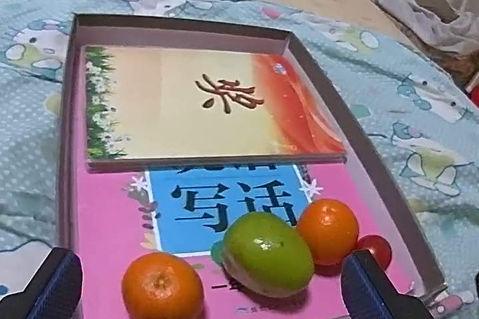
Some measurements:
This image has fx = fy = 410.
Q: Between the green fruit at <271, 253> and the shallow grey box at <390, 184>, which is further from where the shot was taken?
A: The shallow grey box
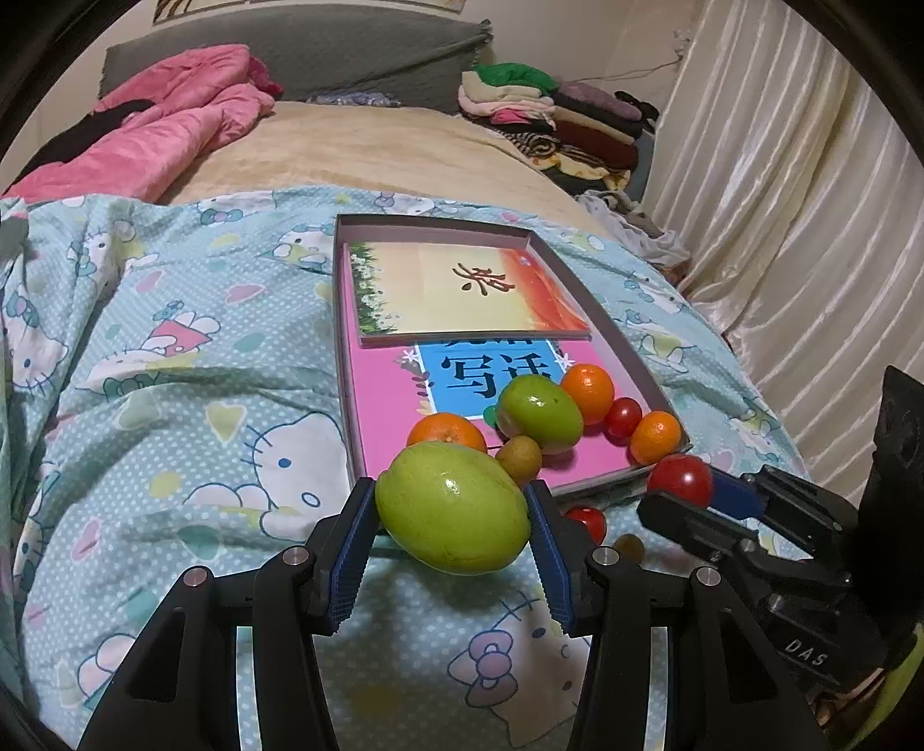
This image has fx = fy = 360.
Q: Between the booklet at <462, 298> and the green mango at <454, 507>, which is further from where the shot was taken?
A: The booklet
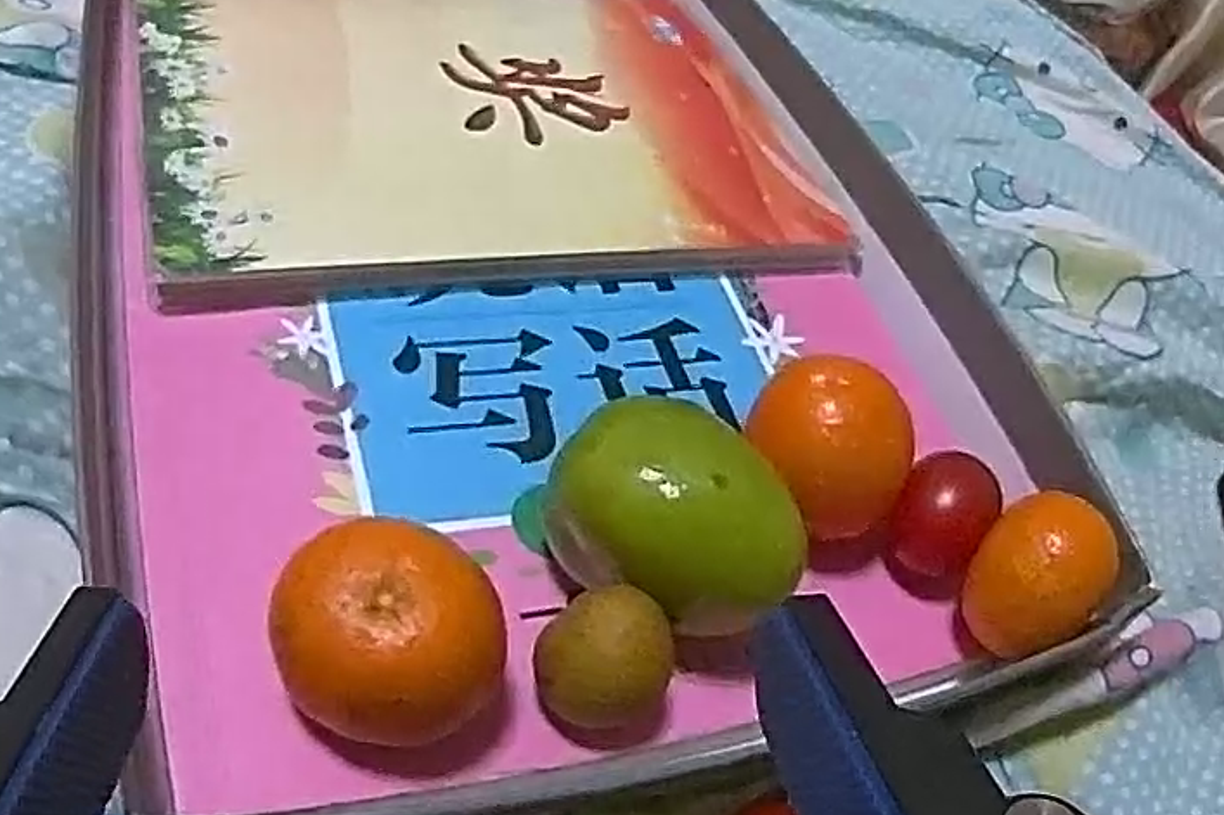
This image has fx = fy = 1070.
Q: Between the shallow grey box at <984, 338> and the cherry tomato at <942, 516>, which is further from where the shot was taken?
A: The shallow grey box
